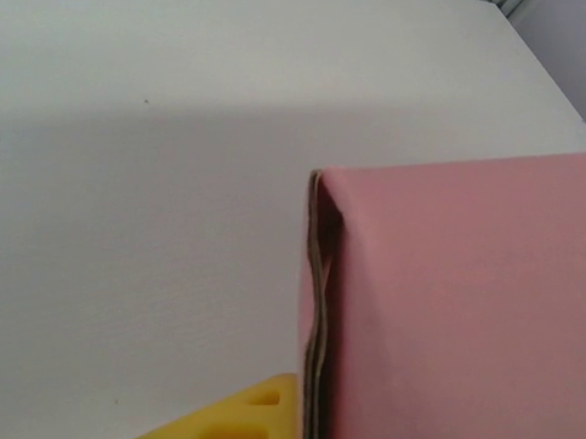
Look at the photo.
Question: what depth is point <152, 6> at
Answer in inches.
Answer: 12.2 in

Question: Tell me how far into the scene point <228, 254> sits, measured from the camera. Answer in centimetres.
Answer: 24.1 cm

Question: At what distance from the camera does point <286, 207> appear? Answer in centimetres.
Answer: 27.4 cm

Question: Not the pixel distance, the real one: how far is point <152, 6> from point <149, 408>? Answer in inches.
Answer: 9.7 in

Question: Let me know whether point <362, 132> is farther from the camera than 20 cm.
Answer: yes

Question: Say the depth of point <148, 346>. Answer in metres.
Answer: 0.200 m

